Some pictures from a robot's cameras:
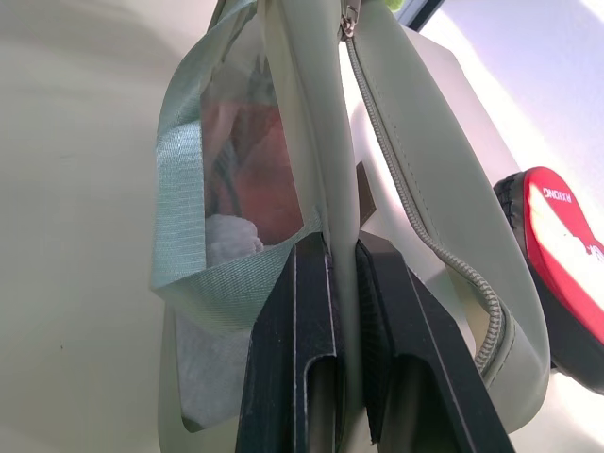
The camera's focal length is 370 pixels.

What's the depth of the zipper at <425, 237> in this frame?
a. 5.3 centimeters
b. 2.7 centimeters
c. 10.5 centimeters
c.
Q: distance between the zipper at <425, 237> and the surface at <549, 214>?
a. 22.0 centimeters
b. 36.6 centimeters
b.
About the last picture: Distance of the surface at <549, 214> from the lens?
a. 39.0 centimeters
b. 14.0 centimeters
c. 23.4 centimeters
a.
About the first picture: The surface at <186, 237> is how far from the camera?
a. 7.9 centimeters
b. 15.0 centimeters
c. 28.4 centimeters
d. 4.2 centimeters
b.
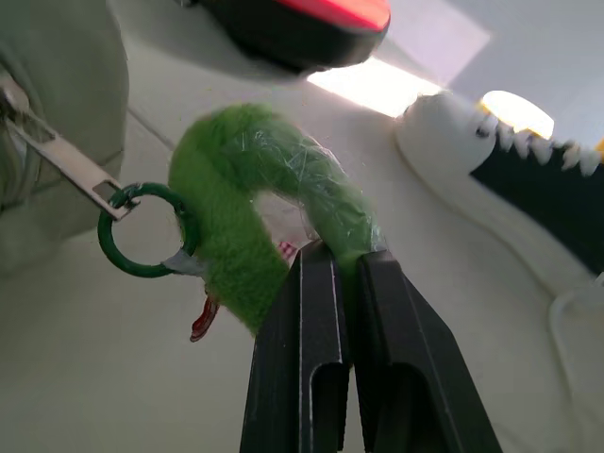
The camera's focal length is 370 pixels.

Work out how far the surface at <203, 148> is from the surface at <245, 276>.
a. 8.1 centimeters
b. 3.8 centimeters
b.
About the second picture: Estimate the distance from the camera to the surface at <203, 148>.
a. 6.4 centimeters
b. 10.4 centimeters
b.
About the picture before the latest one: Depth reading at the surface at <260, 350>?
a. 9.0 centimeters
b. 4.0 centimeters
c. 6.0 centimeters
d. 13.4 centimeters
c.
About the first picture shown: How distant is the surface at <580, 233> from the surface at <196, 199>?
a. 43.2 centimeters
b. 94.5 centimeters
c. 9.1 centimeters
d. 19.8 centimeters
a.
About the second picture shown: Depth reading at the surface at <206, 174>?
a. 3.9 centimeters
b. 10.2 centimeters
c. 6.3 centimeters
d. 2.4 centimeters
b.
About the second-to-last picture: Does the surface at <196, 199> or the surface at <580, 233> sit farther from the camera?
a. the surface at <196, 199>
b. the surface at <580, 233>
b.
